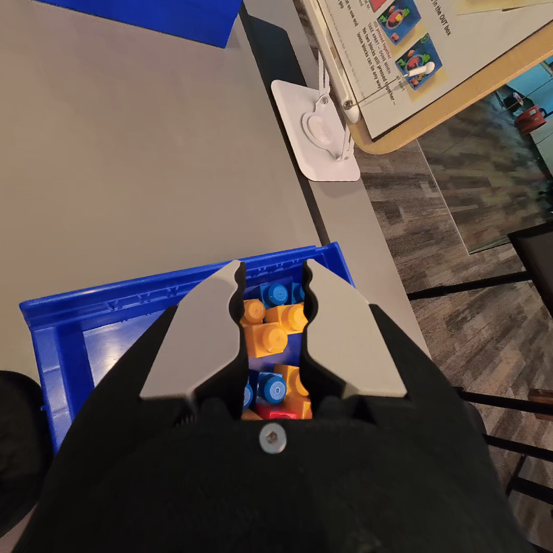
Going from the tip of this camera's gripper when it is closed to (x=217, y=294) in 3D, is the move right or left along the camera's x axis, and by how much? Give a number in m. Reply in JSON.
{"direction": "left", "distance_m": 0.024}

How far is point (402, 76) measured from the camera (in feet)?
0.908

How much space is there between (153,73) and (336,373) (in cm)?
47.6

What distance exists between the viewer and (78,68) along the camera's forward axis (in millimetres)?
297

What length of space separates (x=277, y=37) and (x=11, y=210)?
59.6cm

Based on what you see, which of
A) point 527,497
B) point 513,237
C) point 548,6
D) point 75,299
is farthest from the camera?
point 527,497

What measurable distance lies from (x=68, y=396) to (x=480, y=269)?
301.5 cm

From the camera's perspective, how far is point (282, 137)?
43.3 cm

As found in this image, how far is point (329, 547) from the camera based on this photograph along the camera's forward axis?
0.037 metres

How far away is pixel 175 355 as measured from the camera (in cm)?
7.3

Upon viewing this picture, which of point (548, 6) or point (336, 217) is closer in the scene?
point (548, 6)

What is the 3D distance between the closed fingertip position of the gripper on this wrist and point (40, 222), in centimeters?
26.5

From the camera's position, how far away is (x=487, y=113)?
3.965 m

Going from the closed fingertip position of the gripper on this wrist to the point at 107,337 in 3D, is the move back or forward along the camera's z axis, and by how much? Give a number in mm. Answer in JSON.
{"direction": "forward", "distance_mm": 93}

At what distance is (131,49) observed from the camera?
0.339 metres

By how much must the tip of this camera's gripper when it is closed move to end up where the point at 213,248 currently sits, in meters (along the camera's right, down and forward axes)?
(-0.085, -0.032, 0.173)

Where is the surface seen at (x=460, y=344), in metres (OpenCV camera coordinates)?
(1.402, 0.522, 1.769)

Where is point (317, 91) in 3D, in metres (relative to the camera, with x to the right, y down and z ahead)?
(0.092, -0.413, 0.518)

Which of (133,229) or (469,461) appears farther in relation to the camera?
(133,229)

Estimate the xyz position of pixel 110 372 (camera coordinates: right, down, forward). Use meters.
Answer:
(-0.049, 0.028, 0.068)

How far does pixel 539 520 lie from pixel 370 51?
2.992m

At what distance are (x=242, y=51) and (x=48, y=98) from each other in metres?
0.348

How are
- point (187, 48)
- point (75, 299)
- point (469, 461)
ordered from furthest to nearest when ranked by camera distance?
1. point (187, 48)
2. point (75, 299)
3. point (469, 461)

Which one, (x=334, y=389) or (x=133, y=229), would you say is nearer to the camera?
(x=334, y=389)

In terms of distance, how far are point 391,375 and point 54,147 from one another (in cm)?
38.7

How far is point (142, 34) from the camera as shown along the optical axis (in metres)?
0.354

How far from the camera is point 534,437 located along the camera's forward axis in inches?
74.69
